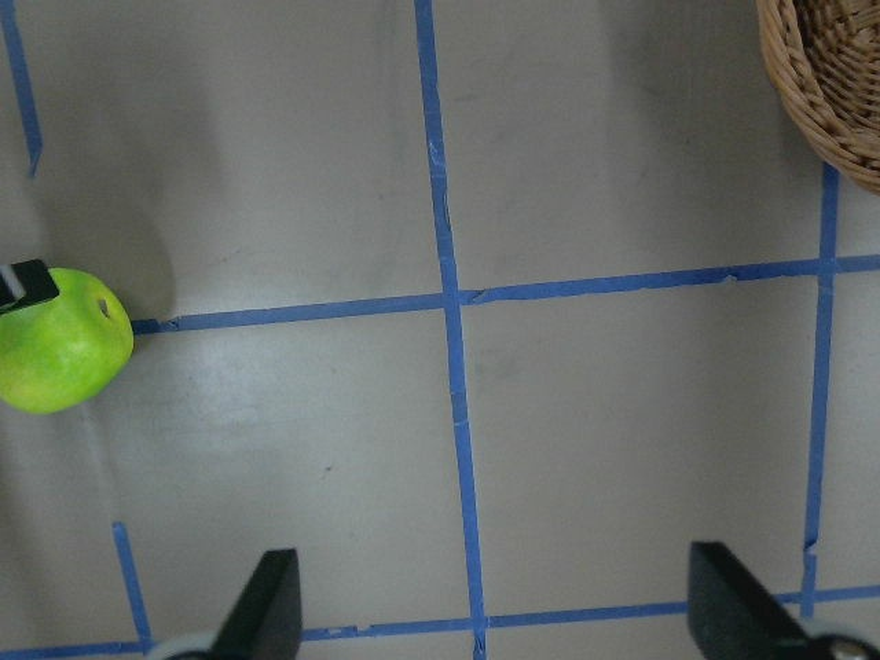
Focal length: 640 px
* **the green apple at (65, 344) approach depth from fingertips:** 7.5 inches
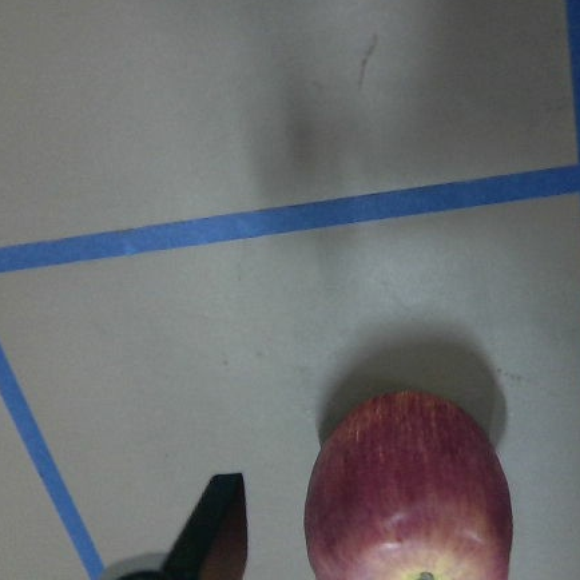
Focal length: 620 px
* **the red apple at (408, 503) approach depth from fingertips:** 0.4 inches
